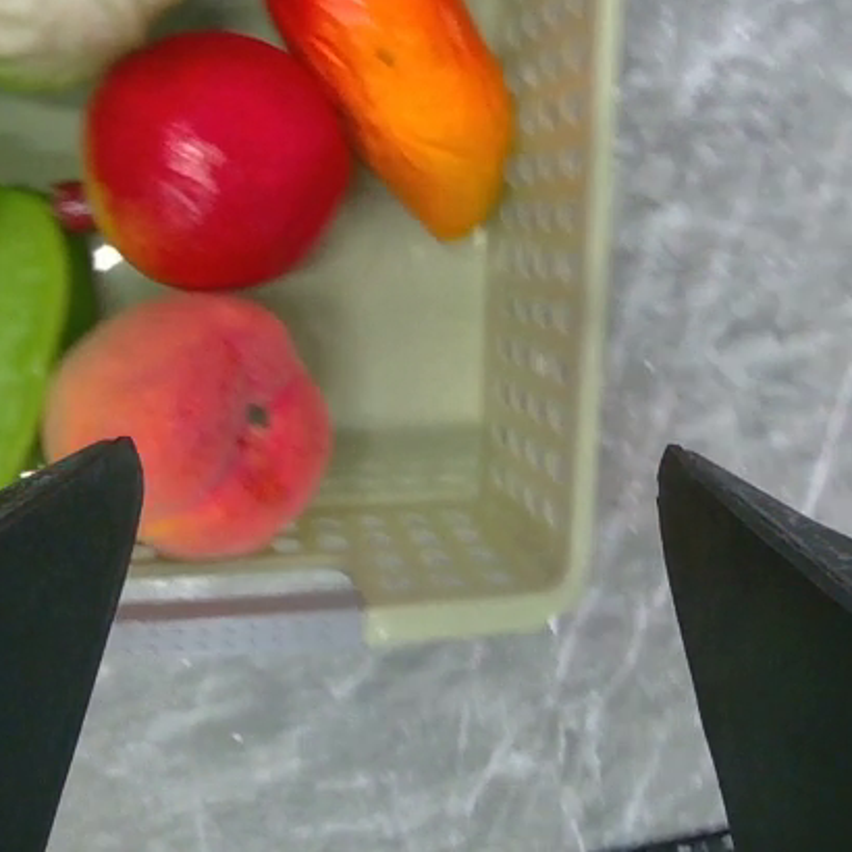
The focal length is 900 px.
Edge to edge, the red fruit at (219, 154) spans 72 mm.
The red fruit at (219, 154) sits 233 mm from the camera.
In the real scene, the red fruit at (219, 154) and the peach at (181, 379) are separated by 59 mm, point to point.
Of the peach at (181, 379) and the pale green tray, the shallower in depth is the peach.
